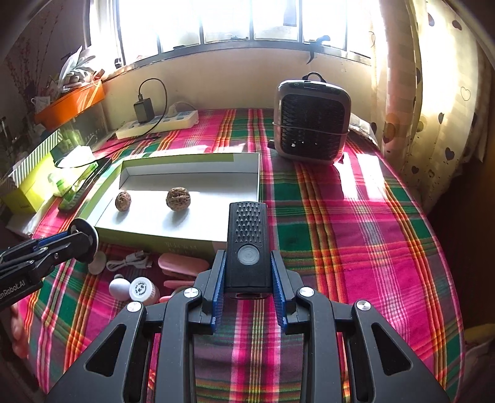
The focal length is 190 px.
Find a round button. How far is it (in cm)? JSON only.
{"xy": [248, 255], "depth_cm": 10.9}
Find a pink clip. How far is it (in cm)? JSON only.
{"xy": [182, 263], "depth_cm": 16.2}
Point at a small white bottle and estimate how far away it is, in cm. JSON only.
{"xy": [141, 290], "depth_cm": 14.5}
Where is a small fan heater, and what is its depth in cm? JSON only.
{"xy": [311, 121], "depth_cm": 24.3}
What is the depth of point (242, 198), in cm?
24.5
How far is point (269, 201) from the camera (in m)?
0.244
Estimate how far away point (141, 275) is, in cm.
17.5
